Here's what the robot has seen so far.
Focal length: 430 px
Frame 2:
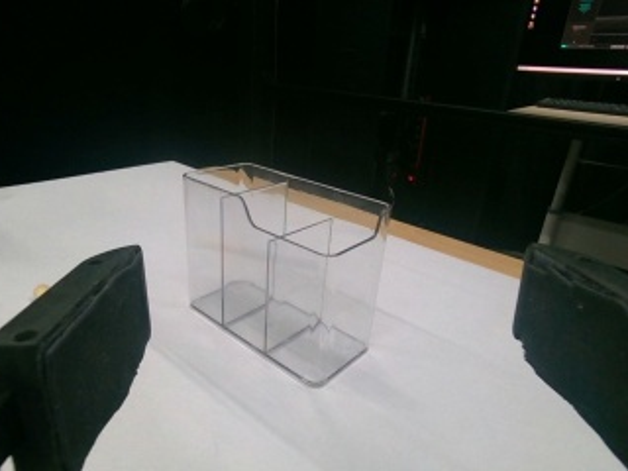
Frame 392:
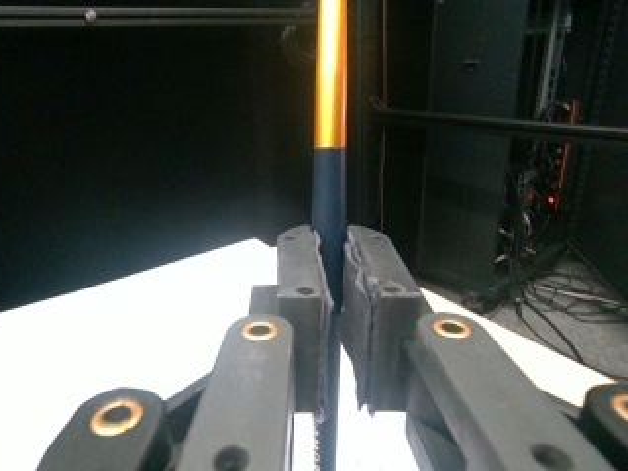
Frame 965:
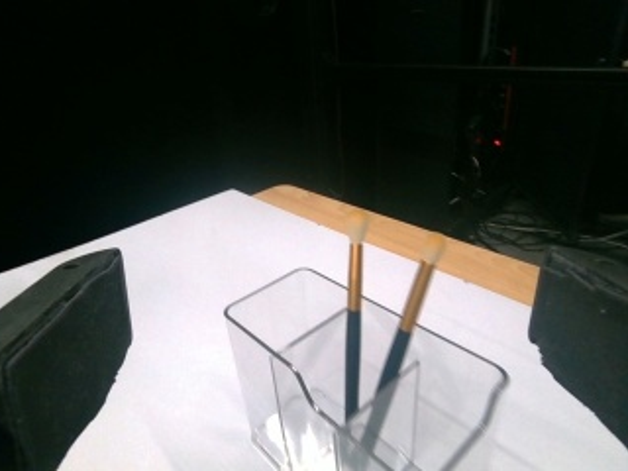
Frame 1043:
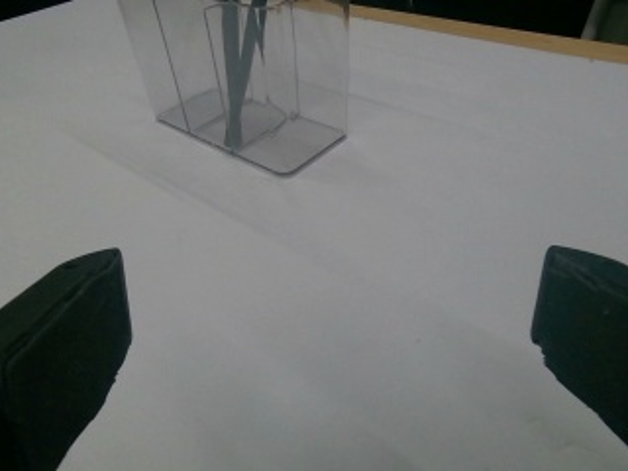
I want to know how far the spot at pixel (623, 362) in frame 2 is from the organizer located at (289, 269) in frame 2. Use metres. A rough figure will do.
0.2 meters
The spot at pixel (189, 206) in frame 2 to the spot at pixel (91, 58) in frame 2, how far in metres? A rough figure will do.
1.0 meters
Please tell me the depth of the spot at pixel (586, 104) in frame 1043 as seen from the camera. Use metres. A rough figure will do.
0.3 meters
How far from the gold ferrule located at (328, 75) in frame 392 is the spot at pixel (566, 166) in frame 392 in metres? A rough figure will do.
2.0 meters
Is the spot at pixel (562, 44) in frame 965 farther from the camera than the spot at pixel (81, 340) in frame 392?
Yes
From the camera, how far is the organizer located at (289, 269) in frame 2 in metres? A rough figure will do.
0.2 meters
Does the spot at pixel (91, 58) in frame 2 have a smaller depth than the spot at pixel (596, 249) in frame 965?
Yes
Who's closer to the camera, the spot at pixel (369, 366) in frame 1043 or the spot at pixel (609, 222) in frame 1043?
The spot at pixel (369, 366) in frame 1043
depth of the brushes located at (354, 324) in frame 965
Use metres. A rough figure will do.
0.2 meters
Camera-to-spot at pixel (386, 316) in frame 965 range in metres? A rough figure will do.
0.2 meters
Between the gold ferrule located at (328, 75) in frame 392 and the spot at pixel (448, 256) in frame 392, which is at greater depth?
The spot at pixel (448, 256) in frame 392
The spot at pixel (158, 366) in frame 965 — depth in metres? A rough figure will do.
0.3 meters
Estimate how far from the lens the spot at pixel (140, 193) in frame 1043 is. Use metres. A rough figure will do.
0.2 meters
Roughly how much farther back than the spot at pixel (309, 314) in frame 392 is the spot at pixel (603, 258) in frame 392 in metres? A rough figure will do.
1.6 meters
